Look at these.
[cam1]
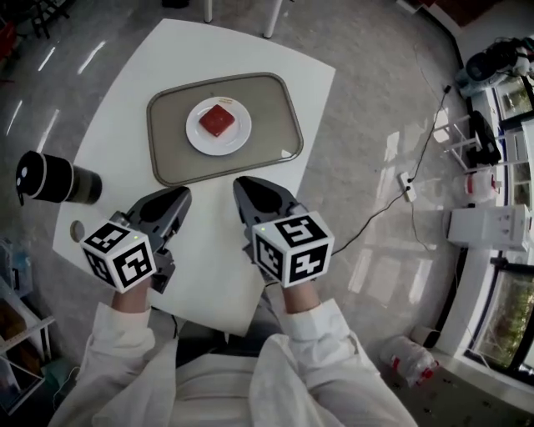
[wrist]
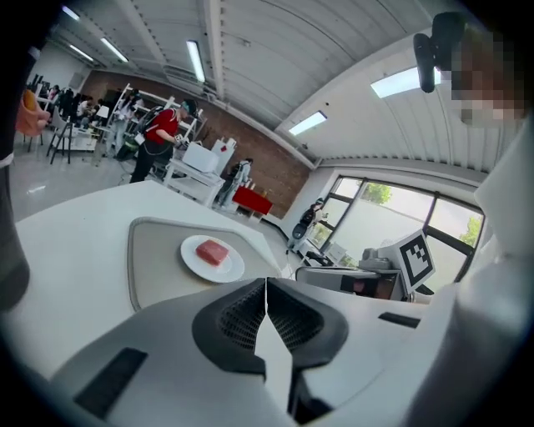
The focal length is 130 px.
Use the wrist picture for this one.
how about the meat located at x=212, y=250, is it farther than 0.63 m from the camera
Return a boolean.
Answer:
False
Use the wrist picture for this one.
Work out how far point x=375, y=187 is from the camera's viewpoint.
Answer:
Approximately 2.32 m.
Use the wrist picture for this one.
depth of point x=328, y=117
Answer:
Approximately 1.99 m.
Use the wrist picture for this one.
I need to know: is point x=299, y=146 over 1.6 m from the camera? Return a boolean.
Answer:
True
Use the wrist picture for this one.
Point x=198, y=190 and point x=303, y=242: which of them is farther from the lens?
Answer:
Point x=303, y=242.
